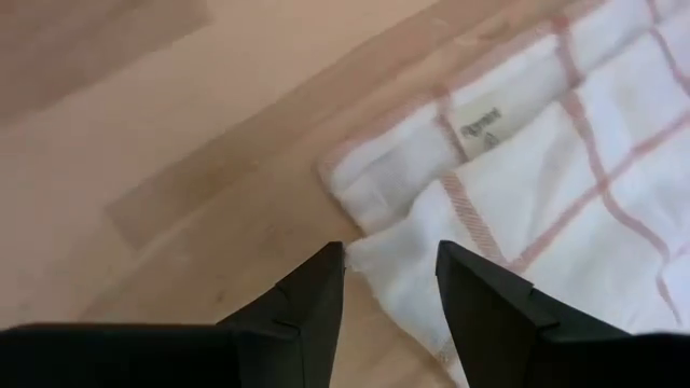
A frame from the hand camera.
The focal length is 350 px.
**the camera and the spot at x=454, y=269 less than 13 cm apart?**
Yes

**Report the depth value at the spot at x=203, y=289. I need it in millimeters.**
108 mm from the camera.

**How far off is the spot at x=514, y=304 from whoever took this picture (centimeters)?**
The depth is 6.4 cm.

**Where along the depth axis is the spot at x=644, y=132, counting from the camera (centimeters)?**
16.8 cm from the camera.

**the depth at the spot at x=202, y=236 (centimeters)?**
Approximately 10.7 cm.

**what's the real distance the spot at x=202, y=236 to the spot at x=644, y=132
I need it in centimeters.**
My estimate is 20.3 cm.

